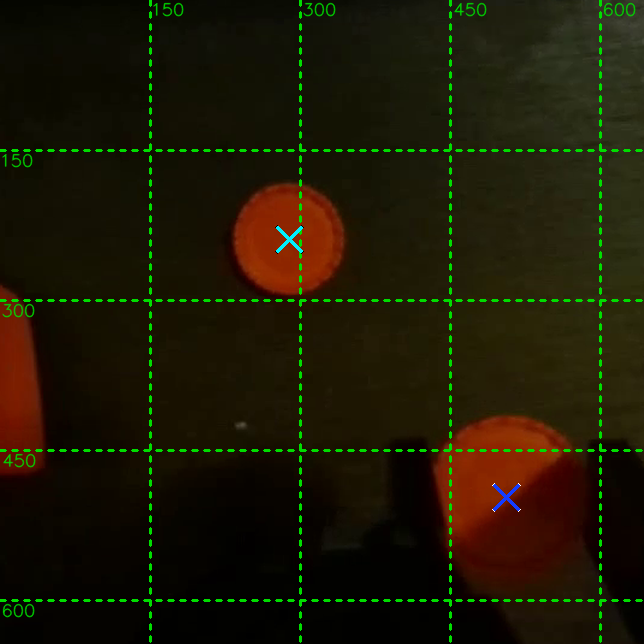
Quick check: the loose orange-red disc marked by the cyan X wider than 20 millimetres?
Yes.
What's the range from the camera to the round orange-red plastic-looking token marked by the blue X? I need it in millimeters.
182 millimetres or so.
